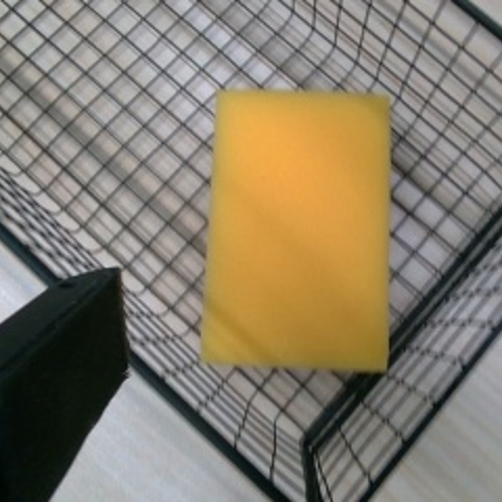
- narrower than 0.1 m, the yellow sponge at (x=298, y=245)?
- Yes
- What is the length of the yellow sponge at (x=298, y=245) at its widest or tallest, whichever is longer? [m]
- 0.105 m
- Distance of the basket at (x=44, y=99) relative to the yellow sponge at (x=298, y=245)? [m]
- 0.144 m
